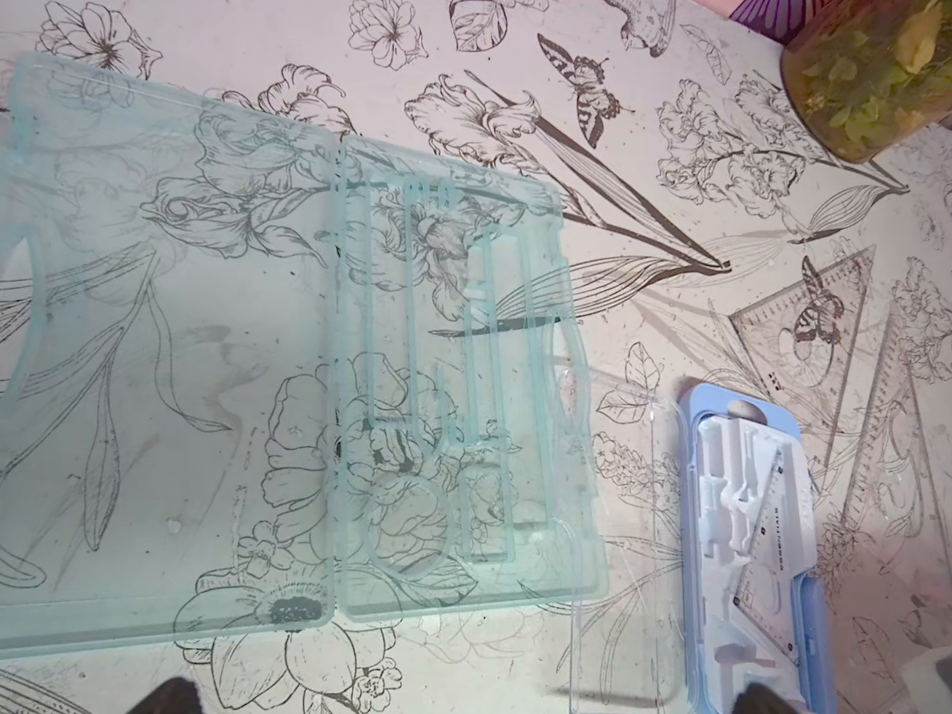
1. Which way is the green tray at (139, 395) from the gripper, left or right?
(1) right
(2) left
2
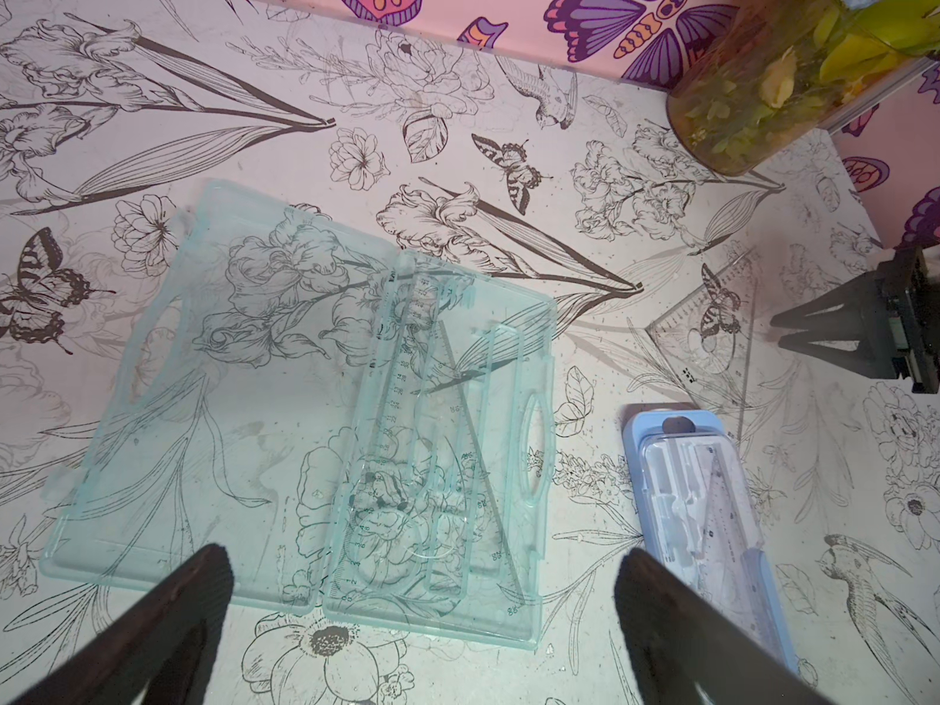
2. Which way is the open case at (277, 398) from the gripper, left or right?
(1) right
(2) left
2
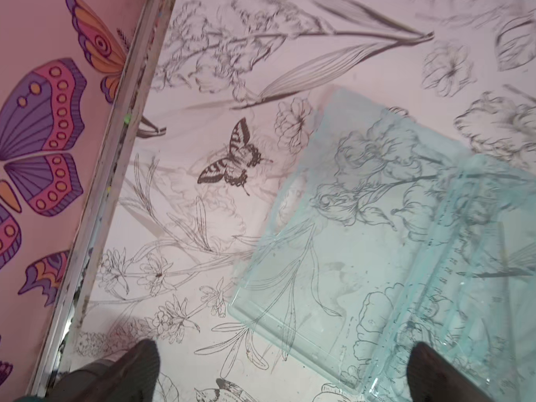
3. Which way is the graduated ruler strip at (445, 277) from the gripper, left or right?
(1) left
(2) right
2
